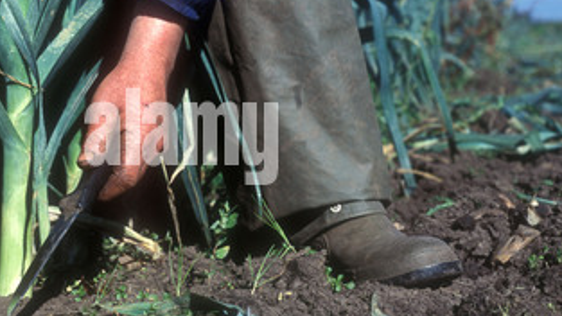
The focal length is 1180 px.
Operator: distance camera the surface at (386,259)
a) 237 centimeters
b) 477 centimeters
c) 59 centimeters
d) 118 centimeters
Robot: d) 118 centimeters
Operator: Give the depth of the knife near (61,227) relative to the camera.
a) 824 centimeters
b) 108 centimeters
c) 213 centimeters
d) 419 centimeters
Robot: b) 108 centimeters
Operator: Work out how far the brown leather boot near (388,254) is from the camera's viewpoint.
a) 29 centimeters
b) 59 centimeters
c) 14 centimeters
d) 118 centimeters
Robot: d) 118 centimeters
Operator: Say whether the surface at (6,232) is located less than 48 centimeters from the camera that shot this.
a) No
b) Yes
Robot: a) No
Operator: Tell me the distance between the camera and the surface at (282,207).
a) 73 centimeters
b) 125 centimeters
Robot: b) 125 centimeters
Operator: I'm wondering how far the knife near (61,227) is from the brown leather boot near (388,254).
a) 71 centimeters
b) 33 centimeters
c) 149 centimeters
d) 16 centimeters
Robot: b) 33 centimeters
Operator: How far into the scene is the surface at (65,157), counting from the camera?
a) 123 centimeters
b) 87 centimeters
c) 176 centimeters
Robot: a) 123 centimeters
